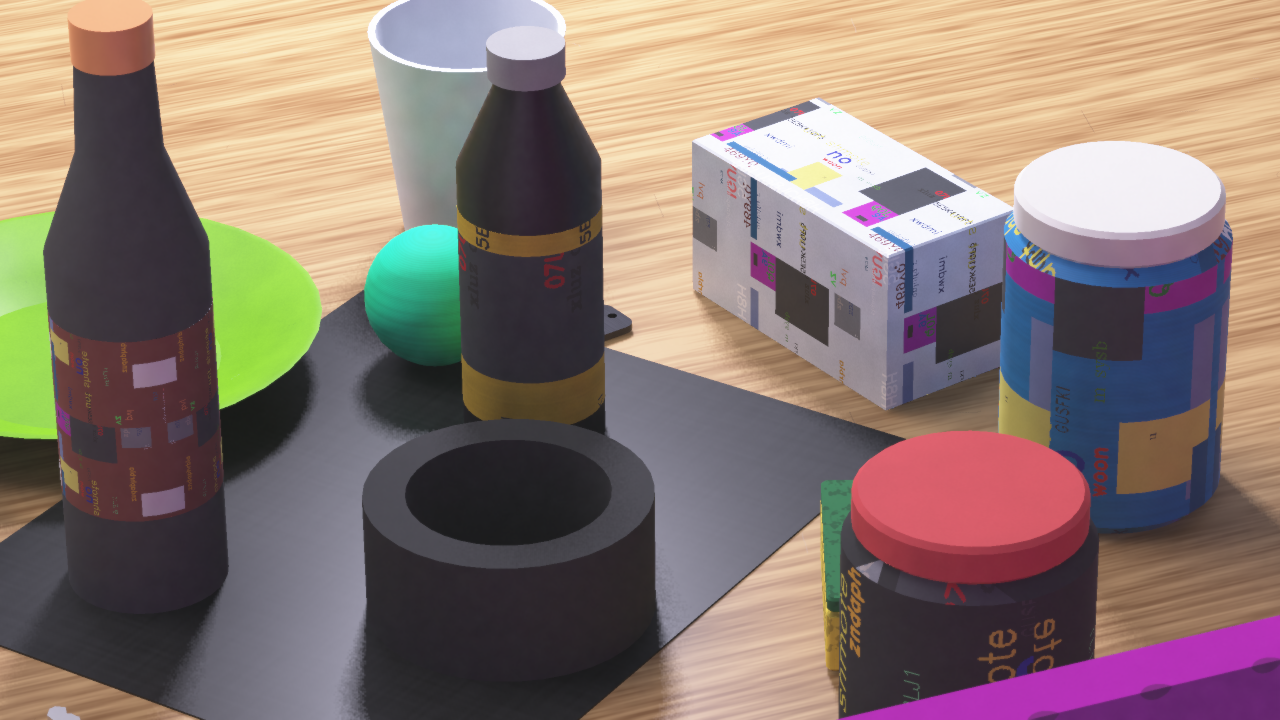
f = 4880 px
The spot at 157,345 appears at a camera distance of 1.76 m.
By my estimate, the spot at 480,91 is 2.00 m from the camera.
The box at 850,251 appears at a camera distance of 1.92 m.
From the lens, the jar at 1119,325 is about 1.80 m away.
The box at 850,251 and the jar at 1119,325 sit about 0.16 m from each other.
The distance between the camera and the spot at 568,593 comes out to 1.75 m.
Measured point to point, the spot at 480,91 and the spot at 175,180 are 0.27 m apart.
